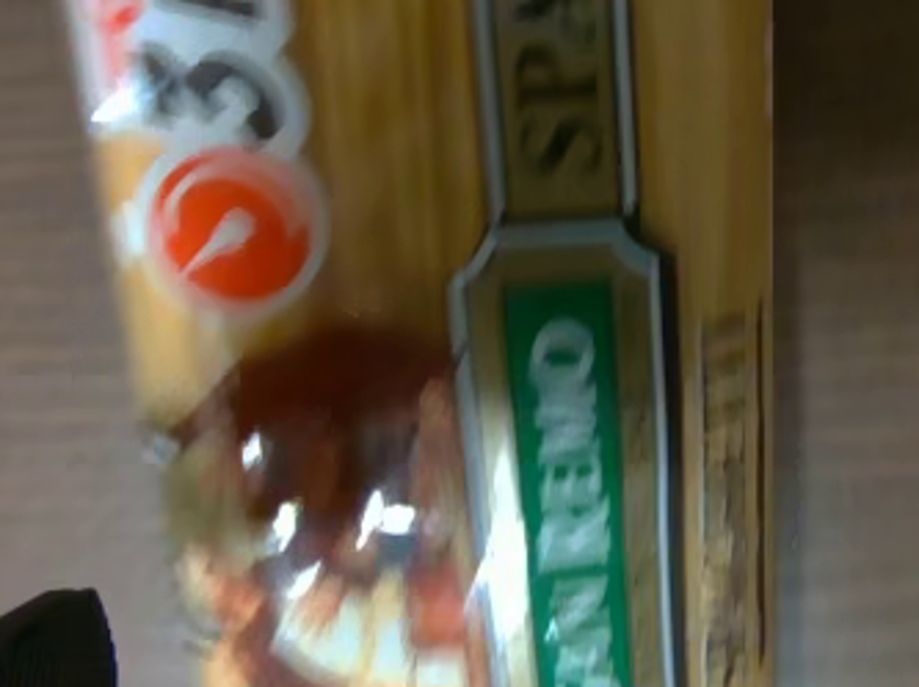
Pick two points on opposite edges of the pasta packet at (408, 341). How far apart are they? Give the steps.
Actual size ≈ 7.8 cm
Edges: (127, 342), (767, 340)
Size in the image = √((767 - 127)² + (342 - 340)²) = 640 px
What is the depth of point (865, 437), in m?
0.138
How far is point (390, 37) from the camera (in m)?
0.094
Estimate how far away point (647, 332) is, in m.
0.105
